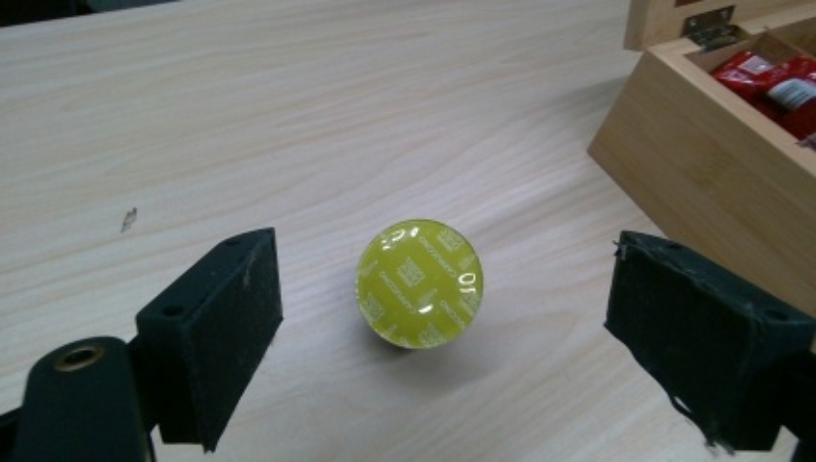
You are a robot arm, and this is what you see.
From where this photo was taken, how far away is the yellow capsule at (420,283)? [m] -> 0.169 metres
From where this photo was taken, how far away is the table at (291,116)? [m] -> 0.275 metres
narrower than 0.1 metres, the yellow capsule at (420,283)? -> Yep
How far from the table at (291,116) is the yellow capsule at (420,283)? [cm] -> 16.5 centimetres
